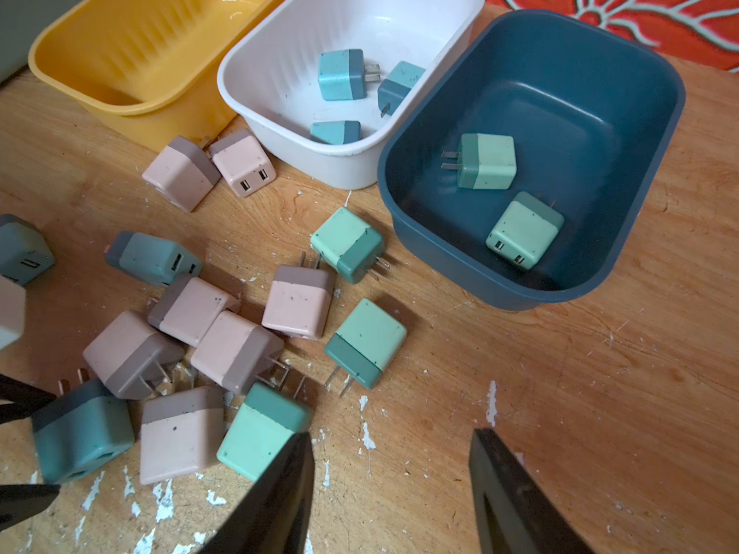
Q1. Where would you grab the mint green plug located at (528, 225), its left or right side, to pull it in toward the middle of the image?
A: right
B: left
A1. B: left

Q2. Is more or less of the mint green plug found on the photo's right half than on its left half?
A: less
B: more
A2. B: more

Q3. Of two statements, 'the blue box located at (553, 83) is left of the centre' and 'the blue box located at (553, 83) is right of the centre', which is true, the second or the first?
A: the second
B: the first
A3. A: the second

